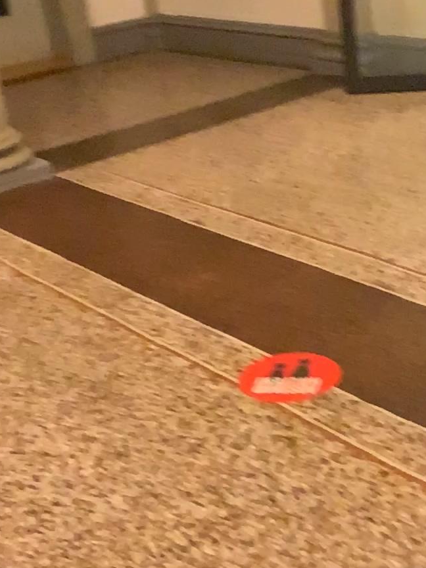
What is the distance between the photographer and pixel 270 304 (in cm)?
349

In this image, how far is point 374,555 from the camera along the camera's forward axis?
2210 millimetres

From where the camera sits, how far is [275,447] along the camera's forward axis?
2672 millimetres

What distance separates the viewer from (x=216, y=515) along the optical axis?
95.6 inches

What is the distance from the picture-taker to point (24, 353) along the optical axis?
3.41 m

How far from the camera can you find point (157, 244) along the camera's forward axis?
4189 millimetres

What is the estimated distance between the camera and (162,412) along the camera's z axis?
2.93m

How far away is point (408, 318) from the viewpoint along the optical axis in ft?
10.6

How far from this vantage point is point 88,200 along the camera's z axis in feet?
16.0
